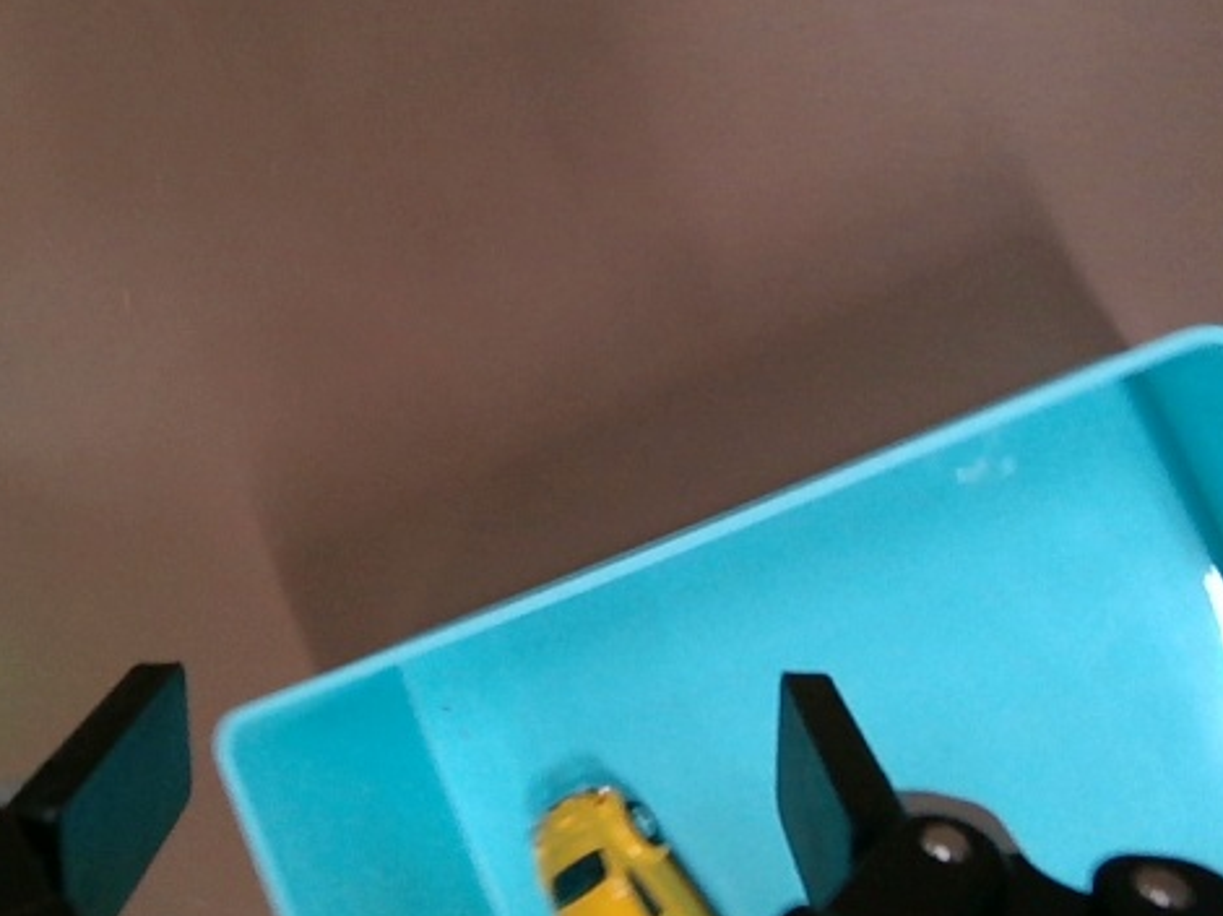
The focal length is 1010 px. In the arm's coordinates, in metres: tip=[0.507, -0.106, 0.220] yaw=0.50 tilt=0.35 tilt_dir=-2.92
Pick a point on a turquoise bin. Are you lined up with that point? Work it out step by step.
Turquoise bin: at (1091, 607)
Spot straight below the gripper: (718, 474)
Offset right in the picture: about 0.123 m
Offset up in the picture: about -0.039 m
Picture right, in the arm's axes = (cos(yaw), sin(yaw)) = (cos(0.50), sin(0.50)) = (0.878, 0.479)
Picture up, in the arm's axes = (-sin(yaw), cos(yaw)) = (-0.479, 0.878)
Move = offset right * picture right + offset up * picture up = 0.123 * (0.878, 0.479) + (-0.039) * (-0.479, 0.878) = (0.127, 0.025) m
New position = tip + move = (0.507, -0.106) + (0.127, 0.025) = (0.634, -0.081) m
Distance to move = sqrt(0.127^2 + 0.025^2) = 0.129 m
Lined up (within 0.02 m)? 0.129 >= 0.02, so no
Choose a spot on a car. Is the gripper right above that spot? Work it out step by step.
Car: at (618, 888)
Spot straight below the gripper: (718, 474)
Offset right in the picture: about -0.030 m
Offset up in the picture: about -0.140 m
Picture right, in the arm's axes = (cos(yaw), sin(yaw)) = (cos(0.50), sin(0.50)) = (0.878, 0.479)
Picture up, in the arm's axes = (-sin(yaw), cos(yaw)) = (-0.479, 0.878)
Move = offset right * picture right + offset up * picture up = -0.030 * (0.878, 0.479) + (-0.140) * (-0.479, 0.878) = (0.041, -0.137) m
New position = tip + move = (0.507, -0.106) + (0.041, -0.137) = (0.548, -0.243) m
Distance to move = sqrt(0.041^2 + (-0.137)^2) = 0.143 m
Lined up (within 0.02 m)? 0.143 >= 0.02, so no
